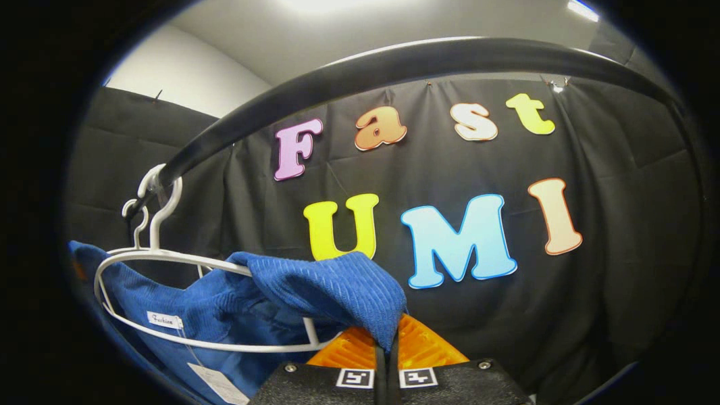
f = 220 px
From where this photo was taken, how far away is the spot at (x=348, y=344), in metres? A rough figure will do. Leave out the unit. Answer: 0.09
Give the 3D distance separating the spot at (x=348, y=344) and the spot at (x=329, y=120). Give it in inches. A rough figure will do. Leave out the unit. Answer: 45
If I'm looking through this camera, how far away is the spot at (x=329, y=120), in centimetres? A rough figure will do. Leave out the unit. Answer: 107
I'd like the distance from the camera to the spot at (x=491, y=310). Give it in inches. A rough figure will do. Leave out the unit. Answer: 22
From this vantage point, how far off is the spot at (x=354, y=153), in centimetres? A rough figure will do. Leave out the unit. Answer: 96
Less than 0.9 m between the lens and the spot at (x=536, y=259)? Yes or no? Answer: Yes.
